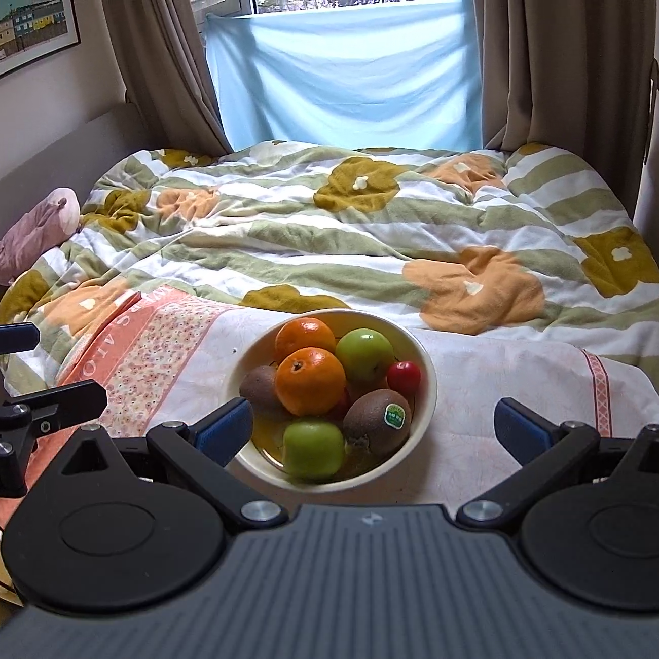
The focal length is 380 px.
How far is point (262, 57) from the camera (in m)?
1.306
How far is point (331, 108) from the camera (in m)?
1.419
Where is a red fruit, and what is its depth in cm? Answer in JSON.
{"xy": [403, 376], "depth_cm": 32.9}
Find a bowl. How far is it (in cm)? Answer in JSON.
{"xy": [270, 474], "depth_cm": 27.5}
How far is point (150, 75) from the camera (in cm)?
121.6
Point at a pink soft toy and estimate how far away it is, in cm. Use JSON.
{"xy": [53, 220], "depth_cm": 85.9}
